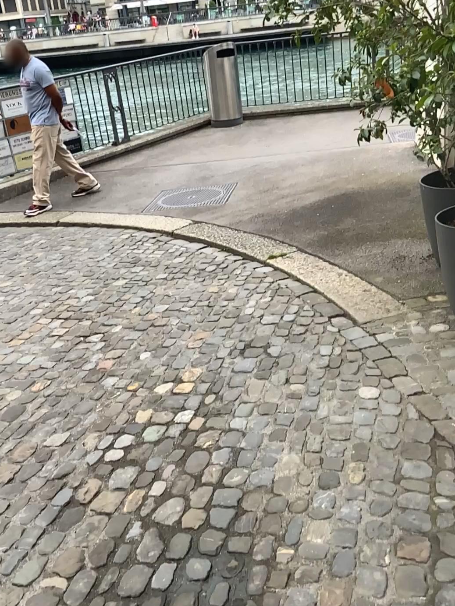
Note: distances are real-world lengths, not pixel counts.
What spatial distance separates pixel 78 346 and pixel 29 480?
1201 mm

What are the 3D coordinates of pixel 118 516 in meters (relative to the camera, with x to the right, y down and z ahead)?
(-0.37, 0.72, 2.40)

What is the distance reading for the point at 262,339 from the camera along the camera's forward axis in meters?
3.58

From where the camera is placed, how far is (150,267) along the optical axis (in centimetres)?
494

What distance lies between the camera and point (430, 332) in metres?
3.40

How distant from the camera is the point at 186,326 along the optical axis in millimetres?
3866

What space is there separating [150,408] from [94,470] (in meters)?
0.46

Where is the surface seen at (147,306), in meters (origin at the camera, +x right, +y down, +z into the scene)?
(-0.48, 0.02, 4.22)

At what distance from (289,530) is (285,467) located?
1.04 ft

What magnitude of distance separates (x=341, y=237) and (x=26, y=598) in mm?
3427

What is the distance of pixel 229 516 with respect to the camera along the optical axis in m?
2.33

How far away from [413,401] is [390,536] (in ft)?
2.65

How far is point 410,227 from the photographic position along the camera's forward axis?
4.86 meters

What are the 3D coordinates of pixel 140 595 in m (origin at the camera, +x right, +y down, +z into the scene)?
(-0.25, 0.84, 2.06)

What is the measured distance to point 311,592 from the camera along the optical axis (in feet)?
6.50

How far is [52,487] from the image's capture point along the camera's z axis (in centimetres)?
261

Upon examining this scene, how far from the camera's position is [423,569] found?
202cm
